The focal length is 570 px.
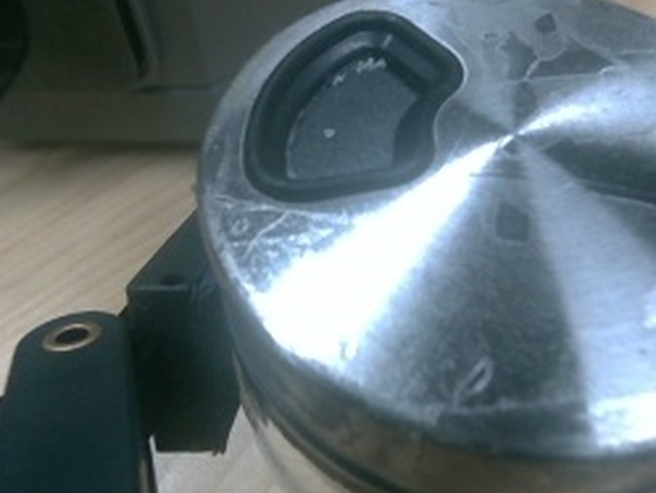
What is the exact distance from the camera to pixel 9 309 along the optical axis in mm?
155

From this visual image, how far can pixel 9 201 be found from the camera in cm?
17.6

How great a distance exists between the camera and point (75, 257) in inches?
6.44

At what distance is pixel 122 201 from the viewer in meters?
0.17

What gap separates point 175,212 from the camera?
17.1cm

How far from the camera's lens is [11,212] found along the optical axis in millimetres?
173

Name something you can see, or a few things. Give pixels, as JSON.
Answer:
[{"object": "metal-lidded jar", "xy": [512, 230]}]

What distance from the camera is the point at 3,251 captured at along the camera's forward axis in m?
0.17

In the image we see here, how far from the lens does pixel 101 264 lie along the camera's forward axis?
0.16 metres
